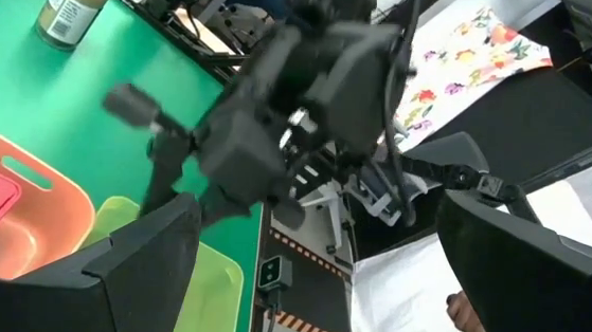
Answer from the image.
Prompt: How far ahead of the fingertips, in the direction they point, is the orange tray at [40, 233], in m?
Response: 0.189 metres.

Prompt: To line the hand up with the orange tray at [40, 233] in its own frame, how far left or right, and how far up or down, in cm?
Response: 25.4 centimetres to the left and 13.6 centimetres down.

